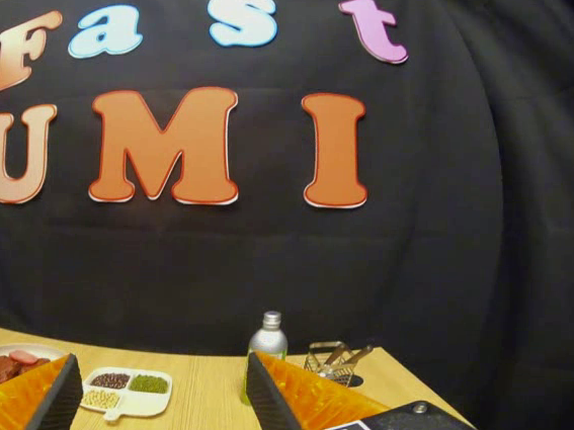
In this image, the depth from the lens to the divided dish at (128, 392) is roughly 42 cm.
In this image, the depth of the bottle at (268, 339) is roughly 47 cm.
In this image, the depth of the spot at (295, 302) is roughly 78 cm.
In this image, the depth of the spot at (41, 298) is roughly 70 cm.
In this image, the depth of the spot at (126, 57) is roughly 71 cm.
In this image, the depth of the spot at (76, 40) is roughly 69 cm.
